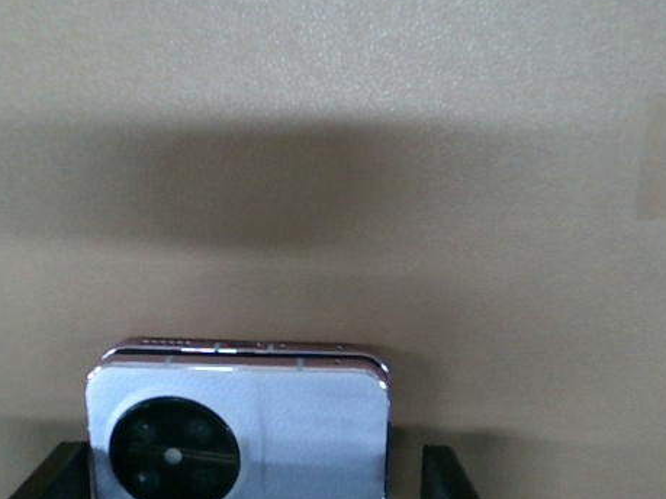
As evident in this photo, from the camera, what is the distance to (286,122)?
0.442 feet

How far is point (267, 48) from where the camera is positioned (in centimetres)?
13.0

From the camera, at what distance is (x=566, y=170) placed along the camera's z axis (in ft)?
0.456

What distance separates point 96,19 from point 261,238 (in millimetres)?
65

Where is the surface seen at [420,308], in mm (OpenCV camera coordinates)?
(22, 15, 147)

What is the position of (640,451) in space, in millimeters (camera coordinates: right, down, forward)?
(83, 55, 158)

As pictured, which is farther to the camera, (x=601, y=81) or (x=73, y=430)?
(x=73, y=430)

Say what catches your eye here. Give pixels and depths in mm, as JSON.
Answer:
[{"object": "glossy lilac phone", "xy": [237, 463], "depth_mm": 140}]

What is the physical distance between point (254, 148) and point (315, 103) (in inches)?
0.72

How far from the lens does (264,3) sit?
0.420ft

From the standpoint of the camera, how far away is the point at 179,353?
0.465 ft

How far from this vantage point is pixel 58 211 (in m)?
0.139

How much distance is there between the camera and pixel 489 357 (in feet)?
0.495

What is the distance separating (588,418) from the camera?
0.511 ft

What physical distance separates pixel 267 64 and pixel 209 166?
28 mm

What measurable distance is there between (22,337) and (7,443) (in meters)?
0.034
